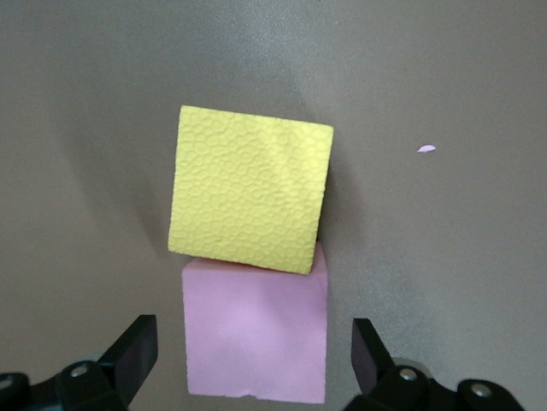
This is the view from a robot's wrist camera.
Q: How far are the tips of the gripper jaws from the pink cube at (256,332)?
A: 2 centimeters
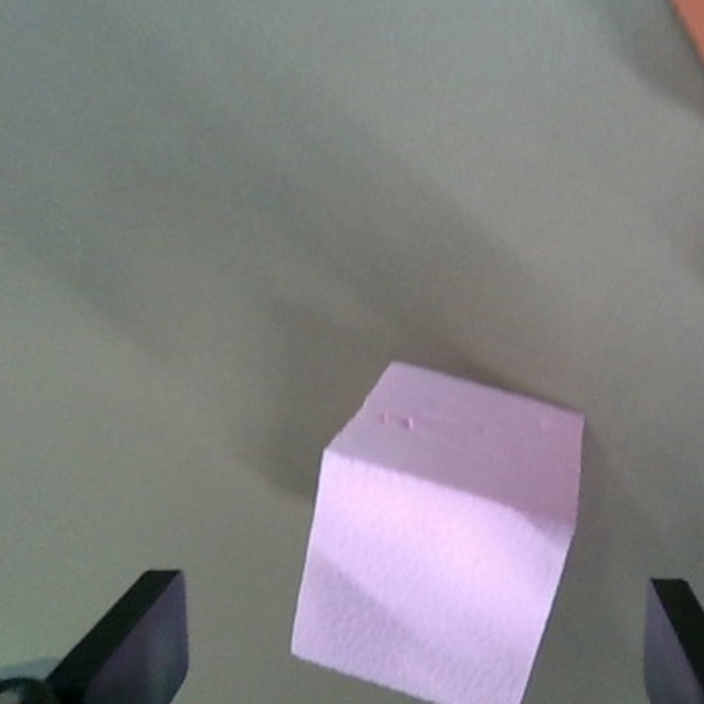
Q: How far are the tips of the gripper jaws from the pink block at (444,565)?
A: 2 centimeters
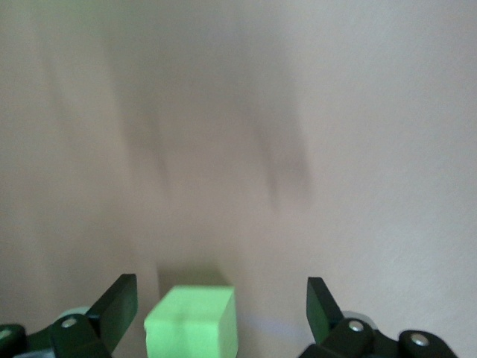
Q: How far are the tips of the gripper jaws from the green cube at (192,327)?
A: 7 centimeters
